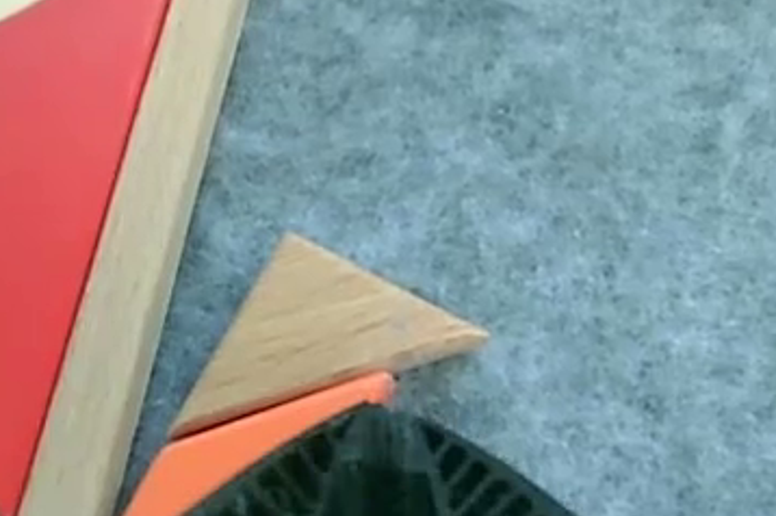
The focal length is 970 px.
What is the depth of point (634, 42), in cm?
16.7
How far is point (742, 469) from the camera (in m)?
0.15
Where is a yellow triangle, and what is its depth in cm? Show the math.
Pixel: (319, 324)
Opposite edges: (286, 237), (329, 385)
Span in the image = sqrt((329 - 286)**2 + (385 - 237)**2) = 154 px
Actual span ~ 2.3 cm
Distance = focal length * actual span / span in the image = 970 * 2.3 / 154 = 14.5 cm
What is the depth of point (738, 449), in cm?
15.0
